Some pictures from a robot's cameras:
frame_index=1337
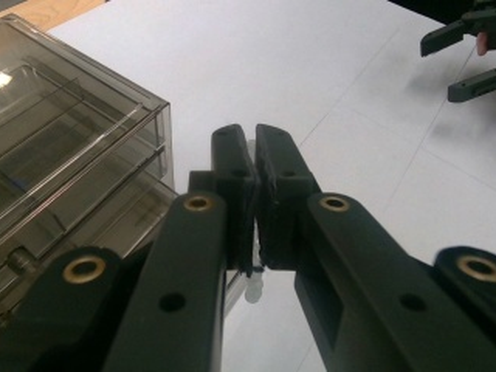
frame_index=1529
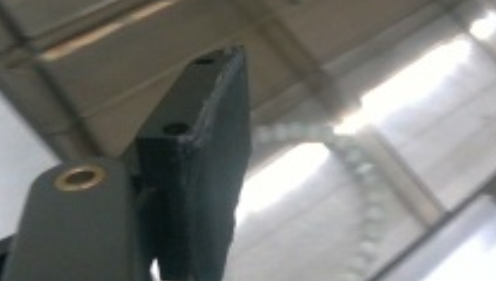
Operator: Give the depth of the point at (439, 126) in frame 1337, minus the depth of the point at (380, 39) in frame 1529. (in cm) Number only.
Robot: 16.3
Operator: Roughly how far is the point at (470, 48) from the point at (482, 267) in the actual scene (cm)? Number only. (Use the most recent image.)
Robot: 9.0
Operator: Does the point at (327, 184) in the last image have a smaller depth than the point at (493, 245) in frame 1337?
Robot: yes
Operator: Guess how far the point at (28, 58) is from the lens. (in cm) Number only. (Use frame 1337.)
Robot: 21.4
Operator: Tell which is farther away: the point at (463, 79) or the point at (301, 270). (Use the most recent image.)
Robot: point at (463, 79)
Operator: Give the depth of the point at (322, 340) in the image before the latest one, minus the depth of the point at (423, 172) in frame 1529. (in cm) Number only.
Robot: -10.0
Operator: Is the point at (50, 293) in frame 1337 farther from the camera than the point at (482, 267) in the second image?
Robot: no
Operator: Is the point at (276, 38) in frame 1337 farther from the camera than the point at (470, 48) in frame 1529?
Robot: yes
